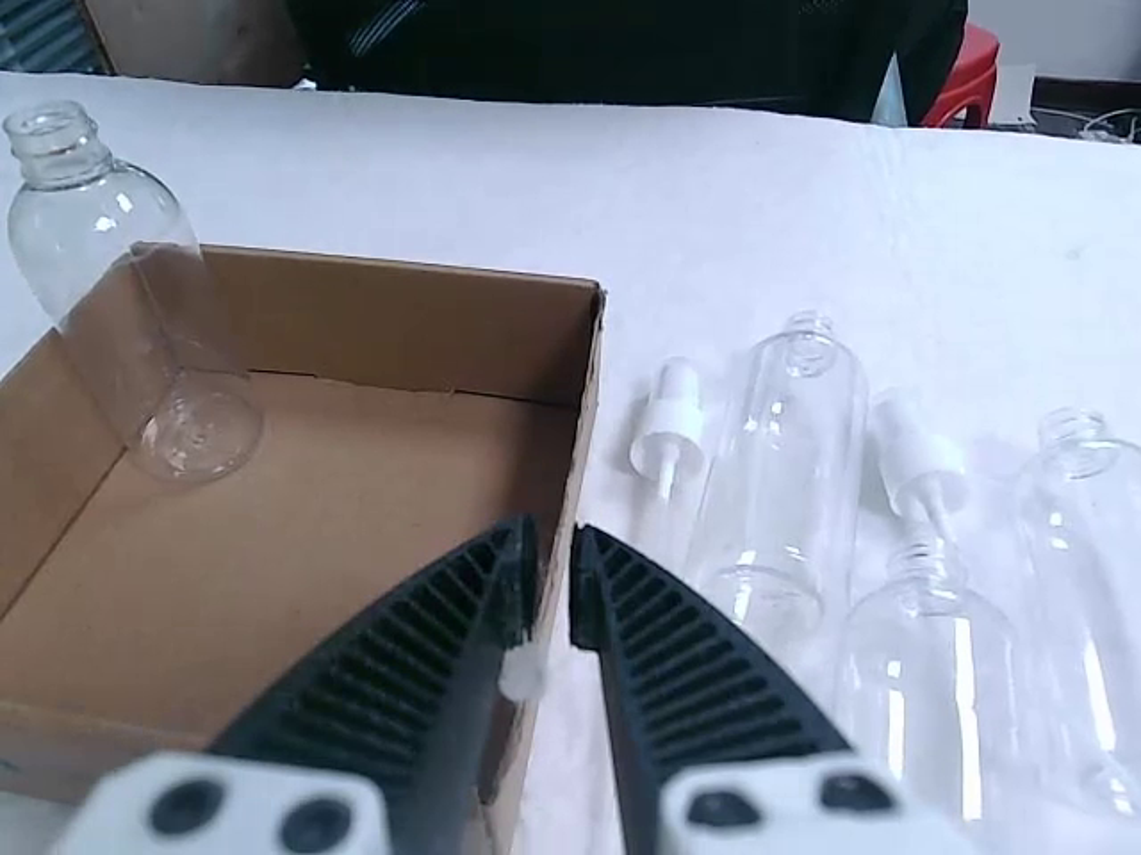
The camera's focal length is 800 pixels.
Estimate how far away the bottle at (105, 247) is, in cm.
22.1
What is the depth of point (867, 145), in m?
0.41
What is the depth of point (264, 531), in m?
0.25
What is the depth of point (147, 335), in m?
0.23
